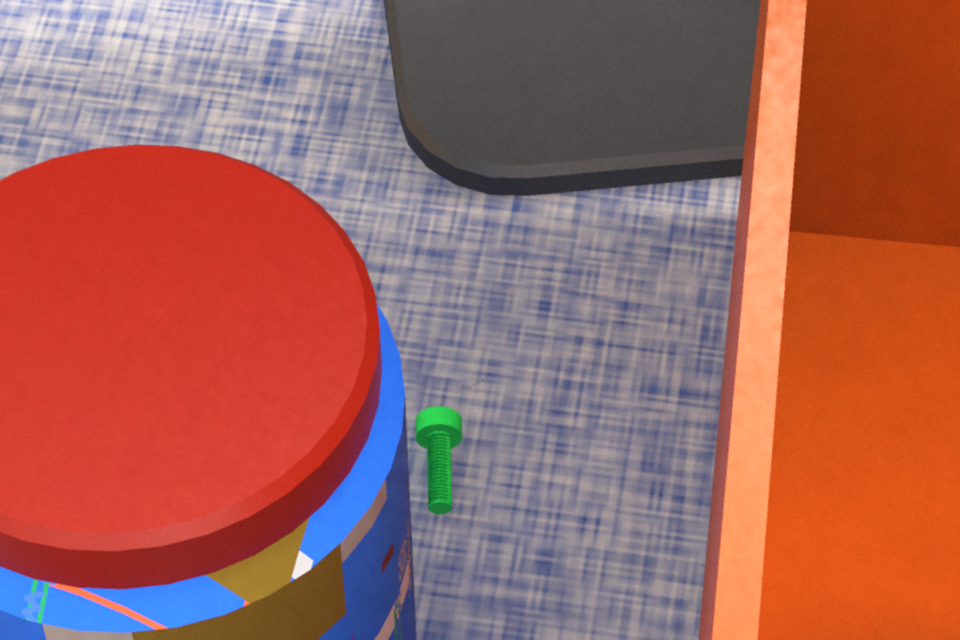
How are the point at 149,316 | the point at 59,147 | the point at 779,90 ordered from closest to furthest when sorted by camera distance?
the point at 779,90 < the point at 149,316 < the point at 59,147

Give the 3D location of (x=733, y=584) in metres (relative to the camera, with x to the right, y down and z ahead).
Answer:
(0.032, 0.033, 0.343)

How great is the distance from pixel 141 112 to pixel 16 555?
0.696 ft

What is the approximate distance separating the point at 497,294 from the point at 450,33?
6.8 centimetres

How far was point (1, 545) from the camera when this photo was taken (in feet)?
1.385

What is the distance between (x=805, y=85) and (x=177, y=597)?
0.630ft

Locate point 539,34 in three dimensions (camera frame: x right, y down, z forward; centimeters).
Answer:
(1.3, -6.4, 61.8)

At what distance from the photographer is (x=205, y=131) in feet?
2.016

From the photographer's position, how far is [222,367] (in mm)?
435

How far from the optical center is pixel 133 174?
0.459 meters

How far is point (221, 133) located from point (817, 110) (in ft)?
0.450

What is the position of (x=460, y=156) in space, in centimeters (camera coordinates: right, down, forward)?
(-0.4, -3.5, 59.7)

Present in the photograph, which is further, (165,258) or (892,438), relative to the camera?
(892,438)

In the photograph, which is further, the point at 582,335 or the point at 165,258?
the point at 582,335

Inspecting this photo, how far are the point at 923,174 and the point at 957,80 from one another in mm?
30

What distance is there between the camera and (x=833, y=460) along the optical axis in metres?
0.556

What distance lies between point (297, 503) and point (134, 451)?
0.026 metres

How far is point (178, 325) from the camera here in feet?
1.444

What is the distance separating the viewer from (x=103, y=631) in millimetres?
429

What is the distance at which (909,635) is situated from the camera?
53.1 cm

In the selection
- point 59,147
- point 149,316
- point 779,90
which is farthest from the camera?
point 59,147

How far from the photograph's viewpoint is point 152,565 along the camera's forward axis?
0.421m

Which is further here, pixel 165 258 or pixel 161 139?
pixel 161 139
